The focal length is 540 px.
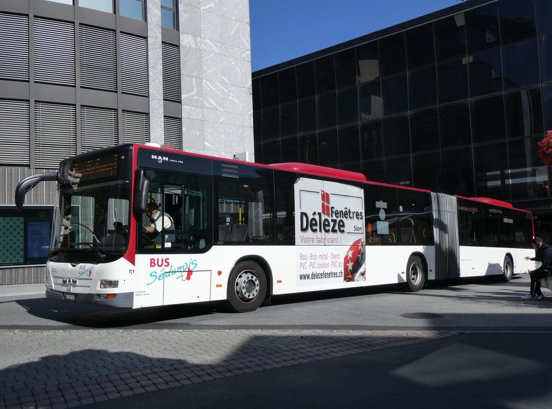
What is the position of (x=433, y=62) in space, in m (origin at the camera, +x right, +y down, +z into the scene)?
(8.24, -7.42, 28.55)

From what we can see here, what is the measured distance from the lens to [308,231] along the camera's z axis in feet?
40.7

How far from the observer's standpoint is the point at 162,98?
23.2m

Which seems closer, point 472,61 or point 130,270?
point 130,270

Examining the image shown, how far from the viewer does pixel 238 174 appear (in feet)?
35.9

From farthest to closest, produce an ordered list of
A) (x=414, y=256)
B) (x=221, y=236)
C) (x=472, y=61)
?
(x=472, y=61), (x=414, y=256), (x=221, y=236)

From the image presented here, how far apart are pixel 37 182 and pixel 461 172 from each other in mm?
22677

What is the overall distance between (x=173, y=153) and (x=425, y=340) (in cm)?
526

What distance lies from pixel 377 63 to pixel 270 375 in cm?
2733

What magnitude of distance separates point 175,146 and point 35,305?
11.8m

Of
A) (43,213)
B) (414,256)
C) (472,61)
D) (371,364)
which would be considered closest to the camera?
(371,364)

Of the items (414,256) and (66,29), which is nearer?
(414,256)

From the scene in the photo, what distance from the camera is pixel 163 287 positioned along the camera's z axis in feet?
30.2

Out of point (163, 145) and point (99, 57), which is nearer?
point (163, 145)

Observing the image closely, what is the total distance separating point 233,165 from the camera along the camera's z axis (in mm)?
10867

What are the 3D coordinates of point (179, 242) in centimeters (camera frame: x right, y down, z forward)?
(-170, 66, 953)

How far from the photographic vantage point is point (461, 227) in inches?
724

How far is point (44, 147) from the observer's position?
2073cm

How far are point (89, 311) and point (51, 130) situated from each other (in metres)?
11.6

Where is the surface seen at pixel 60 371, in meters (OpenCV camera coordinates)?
(-2.39, 1.85, 6.05)

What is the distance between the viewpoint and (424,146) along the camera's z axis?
28984mm

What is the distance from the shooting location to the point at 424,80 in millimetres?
28859

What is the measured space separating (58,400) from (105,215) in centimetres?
447
